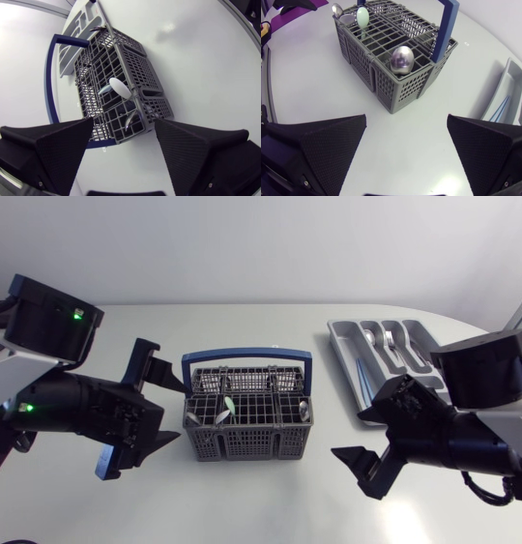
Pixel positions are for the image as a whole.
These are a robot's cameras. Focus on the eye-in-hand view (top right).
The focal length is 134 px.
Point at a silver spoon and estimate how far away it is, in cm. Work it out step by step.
Position in the image: (402, 59)
Edges: (402, 46), (402, 74)
Size in pixels = 74 − 46 = 28 px
Physical size ≈ 3.4 cm
Depth = focal length × physical size / size in pixels = 134 × 3.4 / 28 = 16.3 cm
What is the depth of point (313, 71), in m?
0.28
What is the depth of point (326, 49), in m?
0.32
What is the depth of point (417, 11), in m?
0.52
